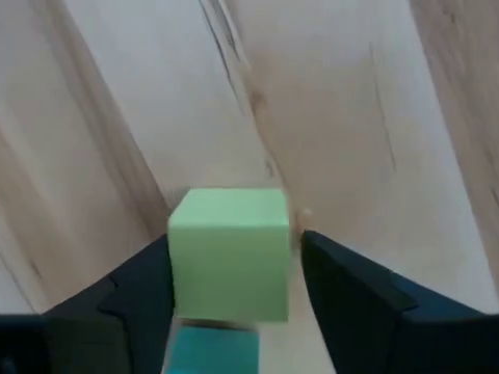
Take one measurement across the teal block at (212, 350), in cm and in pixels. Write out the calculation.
Actual size ≈ 3.0 cm
Opposite edges: (173, 350), (258, 350)
Size in pixels = 258 − 173 = 85 px
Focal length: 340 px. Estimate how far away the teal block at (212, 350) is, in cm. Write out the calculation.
Depth = focal length × actual size ÷ size in pixels = 340 × 3.0 ÷ 85 = 12.0 cm
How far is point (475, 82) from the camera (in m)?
0.09
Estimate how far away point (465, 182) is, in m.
0.10
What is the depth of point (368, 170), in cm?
10.4
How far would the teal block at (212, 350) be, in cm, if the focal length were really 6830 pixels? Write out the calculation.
Depth = focal length × actual size ÷ size in pixels = 6830 × 3.0 ÷ 85 = 241.1 cm
